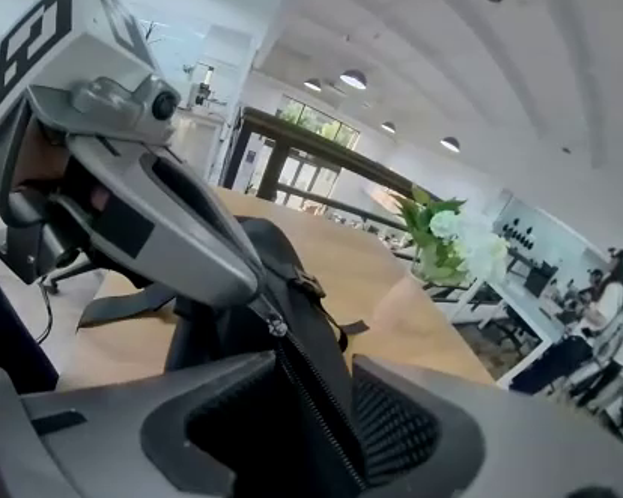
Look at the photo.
Checking: how far is point [458, 139] from my camera right now?
=> 4.9 meters
Compared with point [385, 51], is point [364, 137] farther from the camera?
=> yes
Depth of point [393, 292] from the viewer?
=> 0.4 meters
Depth of point [357, 301] from the viewer?
=> 0.5 meters
